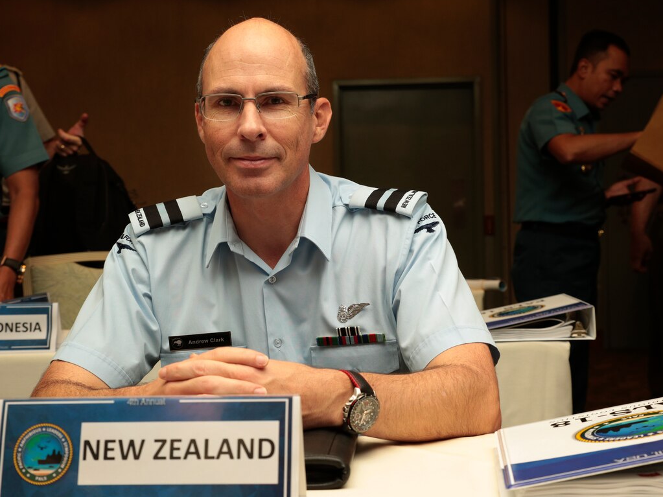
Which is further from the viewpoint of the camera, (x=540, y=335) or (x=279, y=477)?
(x=540, y=335)

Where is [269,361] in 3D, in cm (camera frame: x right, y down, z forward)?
(-8, 14, 96)

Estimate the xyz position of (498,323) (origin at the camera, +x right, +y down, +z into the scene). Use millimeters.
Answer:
(403, 181, 1820)

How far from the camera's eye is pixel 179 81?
5132 mm

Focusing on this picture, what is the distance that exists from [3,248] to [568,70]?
3746 millimetres

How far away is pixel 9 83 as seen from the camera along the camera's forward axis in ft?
8.16

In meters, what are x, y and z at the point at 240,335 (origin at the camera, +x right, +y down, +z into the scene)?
(-0.16, 0.15, 1.34)

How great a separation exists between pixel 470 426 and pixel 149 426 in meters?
0.52

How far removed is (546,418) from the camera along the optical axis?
186 centimetres

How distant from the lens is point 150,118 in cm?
514

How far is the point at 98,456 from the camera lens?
66cm

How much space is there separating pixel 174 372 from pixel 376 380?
0.27m

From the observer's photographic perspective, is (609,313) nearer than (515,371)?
No

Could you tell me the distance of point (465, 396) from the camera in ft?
3.40

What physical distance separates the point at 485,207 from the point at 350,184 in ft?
12.2

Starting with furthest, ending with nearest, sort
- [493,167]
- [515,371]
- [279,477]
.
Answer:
[493,167] > [515,371] > [279,477]

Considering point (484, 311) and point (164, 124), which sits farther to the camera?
point (164, 124)

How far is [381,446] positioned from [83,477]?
0.42m

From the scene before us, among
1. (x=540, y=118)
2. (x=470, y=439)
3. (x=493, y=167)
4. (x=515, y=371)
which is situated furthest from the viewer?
(x=493, y=167)

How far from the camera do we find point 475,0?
505 cm

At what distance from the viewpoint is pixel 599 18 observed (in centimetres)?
494

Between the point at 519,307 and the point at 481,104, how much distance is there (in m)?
3.32

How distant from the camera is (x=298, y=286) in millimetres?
1319
